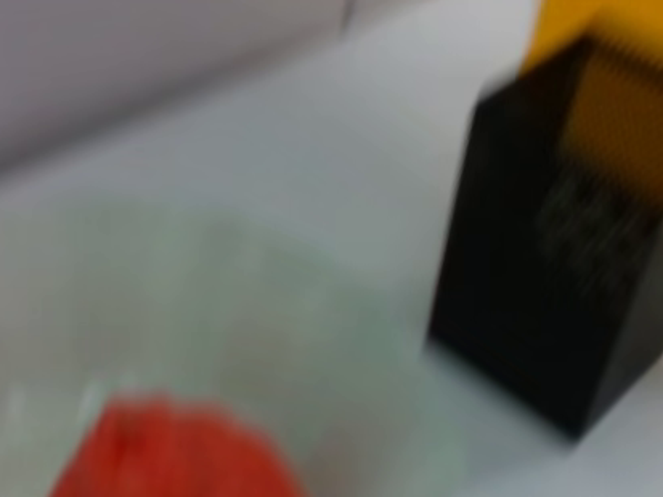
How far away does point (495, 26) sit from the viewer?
651mm

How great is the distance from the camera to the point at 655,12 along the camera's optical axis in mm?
407

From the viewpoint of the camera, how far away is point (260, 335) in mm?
352

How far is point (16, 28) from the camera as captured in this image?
41.9cm

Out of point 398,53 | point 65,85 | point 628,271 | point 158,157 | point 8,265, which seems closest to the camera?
point 628,271

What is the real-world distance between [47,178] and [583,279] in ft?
0.893

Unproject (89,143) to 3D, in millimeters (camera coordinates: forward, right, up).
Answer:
(481, -118, 51)

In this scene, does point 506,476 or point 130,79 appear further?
point 130,79

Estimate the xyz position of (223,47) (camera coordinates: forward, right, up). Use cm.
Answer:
(50.9, -5.5, 10.4)

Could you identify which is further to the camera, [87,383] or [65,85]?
[65,85]

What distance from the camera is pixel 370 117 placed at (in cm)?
55.4

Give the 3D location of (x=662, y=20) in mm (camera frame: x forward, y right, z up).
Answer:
(406, 134, 93)

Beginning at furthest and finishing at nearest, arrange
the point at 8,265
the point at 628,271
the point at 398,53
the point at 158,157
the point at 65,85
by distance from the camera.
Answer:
the point at 398,53, the point at 158,157, the point at 65,85, the point at 8,265, the point at 628,271

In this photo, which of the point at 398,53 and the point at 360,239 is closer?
the point at 360,239

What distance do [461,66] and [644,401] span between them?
0.903 feet

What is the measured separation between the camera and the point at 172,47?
0.485 m

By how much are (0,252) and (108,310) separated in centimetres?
4.3

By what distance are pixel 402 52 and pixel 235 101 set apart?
12.4 centimetres

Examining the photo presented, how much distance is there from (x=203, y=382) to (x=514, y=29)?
387 millimetres

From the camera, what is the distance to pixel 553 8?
17.65 inches

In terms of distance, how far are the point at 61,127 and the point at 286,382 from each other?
193 mm

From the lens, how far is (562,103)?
36.1cm

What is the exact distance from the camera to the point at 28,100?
441 millimetres
